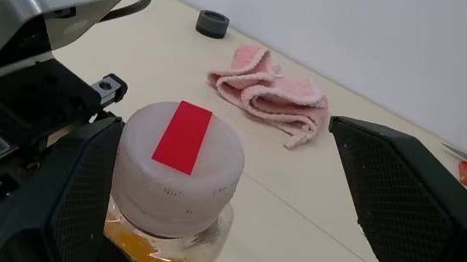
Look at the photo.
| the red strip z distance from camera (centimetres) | 9.8 |
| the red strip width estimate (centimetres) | 1.1 |
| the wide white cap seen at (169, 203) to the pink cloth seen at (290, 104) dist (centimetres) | 39.4 |
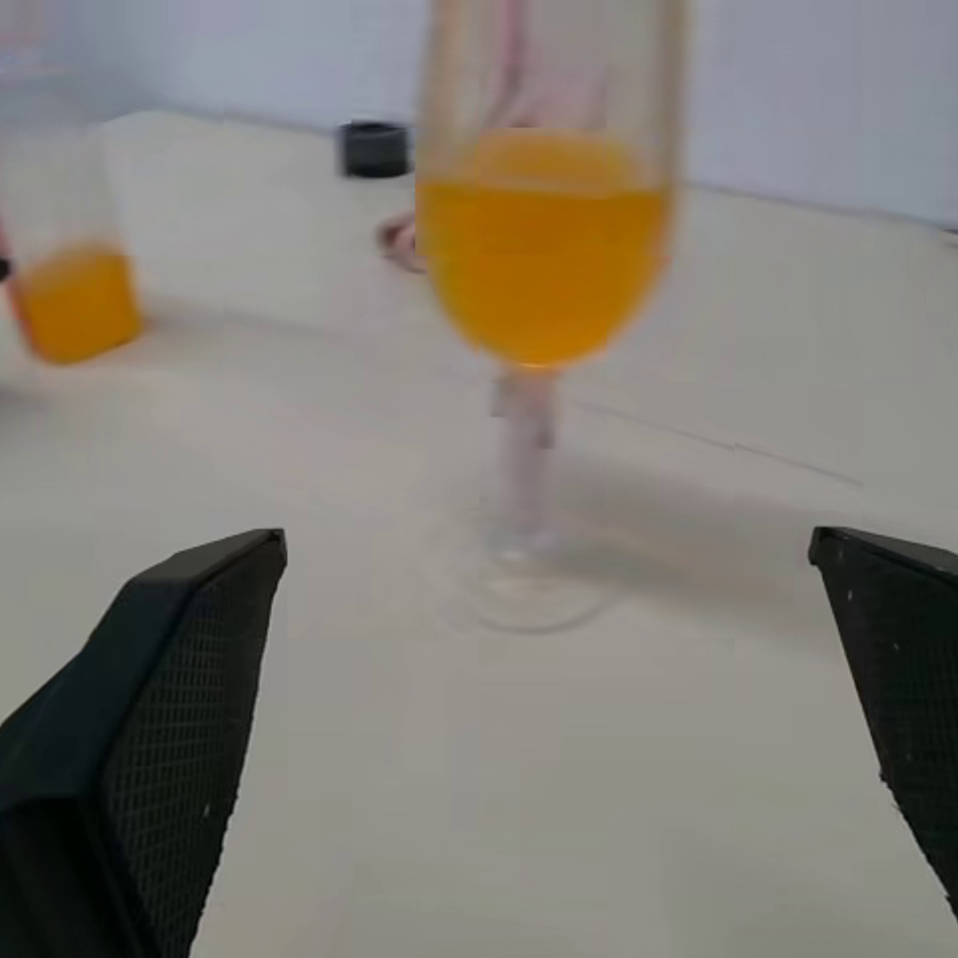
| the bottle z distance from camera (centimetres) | 35.2 |
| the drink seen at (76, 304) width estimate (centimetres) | 5.6 |
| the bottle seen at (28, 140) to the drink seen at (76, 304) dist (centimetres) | 7.7 |
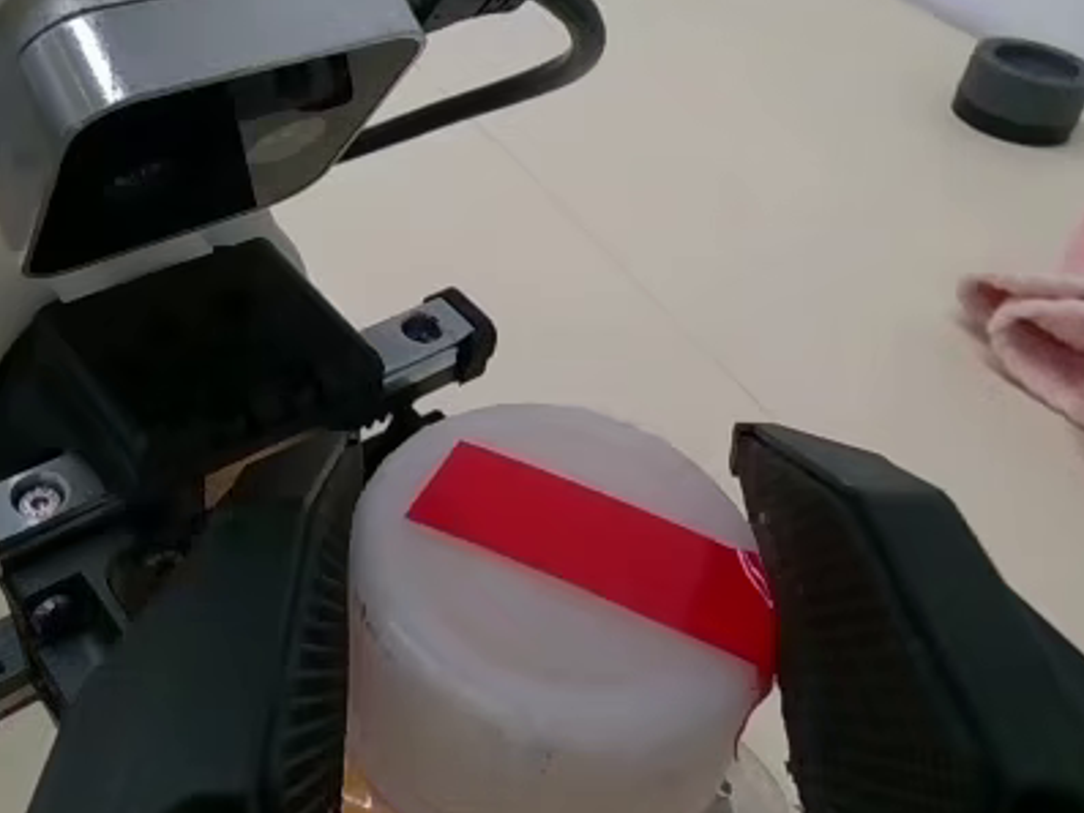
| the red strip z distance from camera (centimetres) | 9.5 |
